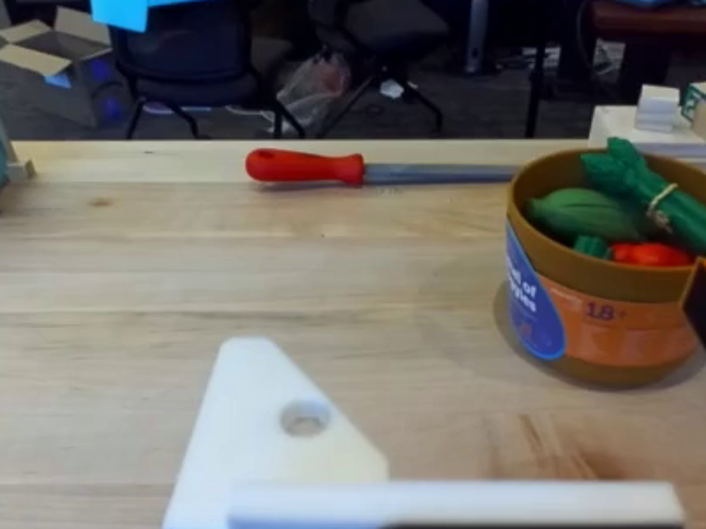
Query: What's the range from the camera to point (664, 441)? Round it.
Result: 35 cm
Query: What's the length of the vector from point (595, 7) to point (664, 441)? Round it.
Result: 129 cm
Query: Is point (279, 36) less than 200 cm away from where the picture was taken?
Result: no
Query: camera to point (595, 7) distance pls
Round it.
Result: 139 cm
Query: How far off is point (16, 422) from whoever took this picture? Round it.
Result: 38 cm
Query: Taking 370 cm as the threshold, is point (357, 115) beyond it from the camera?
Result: no
